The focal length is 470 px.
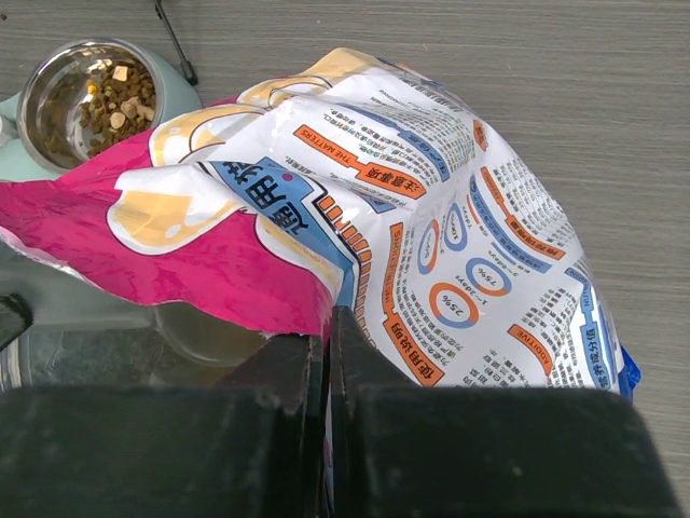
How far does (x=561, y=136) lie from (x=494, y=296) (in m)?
0.307

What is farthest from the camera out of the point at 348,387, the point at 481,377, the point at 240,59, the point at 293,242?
the point at 240,59

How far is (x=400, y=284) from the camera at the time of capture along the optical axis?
16.5cm

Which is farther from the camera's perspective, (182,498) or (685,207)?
(685,207)

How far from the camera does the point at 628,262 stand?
1.336ft

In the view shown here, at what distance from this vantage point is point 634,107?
1.402 feet

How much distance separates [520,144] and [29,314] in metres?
0.405

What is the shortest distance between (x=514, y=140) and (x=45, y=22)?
499 millimetres

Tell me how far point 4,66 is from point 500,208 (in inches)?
21.20

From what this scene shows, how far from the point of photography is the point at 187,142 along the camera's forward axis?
155 millimetres

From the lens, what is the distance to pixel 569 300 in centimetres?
19.2

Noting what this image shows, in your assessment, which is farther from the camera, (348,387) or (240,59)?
(240,59)

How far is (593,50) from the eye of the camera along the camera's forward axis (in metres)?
0.439

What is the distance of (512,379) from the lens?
6.55 inches

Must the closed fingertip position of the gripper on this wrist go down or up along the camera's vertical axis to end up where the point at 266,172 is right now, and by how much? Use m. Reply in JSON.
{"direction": "up", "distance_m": 0.044}

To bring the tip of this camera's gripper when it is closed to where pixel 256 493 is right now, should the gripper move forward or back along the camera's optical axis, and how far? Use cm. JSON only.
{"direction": "back", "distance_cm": 11.5}

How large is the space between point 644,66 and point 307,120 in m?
0.416

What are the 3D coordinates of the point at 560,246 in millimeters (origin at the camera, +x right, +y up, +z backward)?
(96, 6, -208)

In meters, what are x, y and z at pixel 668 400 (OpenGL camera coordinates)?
(0.270, -0.118, -0.388)

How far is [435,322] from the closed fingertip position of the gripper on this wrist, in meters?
0.043

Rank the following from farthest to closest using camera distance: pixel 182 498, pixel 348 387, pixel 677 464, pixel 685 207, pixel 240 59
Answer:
pixel 240 59 > pixel 685 207 > pixel 677 464 > pixel 348 387 > pixel 182 498

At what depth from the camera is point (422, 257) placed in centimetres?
17.5

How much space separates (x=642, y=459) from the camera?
32 mm

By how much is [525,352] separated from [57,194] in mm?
168

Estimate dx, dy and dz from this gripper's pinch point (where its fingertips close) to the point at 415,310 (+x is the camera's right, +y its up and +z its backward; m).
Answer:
(0.030, -0.001, -0.019)

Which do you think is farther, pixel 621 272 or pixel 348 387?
pixel 621 272

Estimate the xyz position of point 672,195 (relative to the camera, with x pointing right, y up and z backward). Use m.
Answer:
(0.290, 0.056, -0.413)
